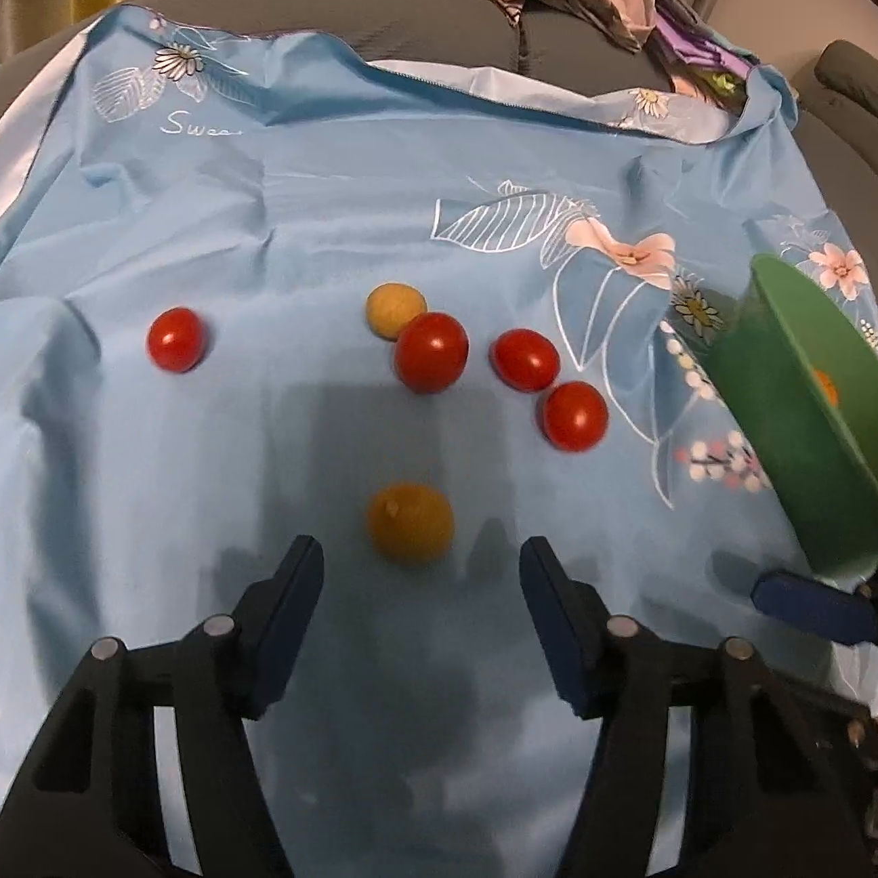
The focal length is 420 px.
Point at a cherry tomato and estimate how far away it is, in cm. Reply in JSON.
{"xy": [432, 347], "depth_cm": 15.2}
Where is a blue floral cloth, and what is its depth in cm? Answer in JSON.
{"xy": [74, 494], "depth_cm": 11.4}
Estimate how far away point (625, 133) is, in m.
0.396
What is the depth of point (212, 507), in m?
0.133
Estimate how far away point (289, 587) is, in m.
0.087
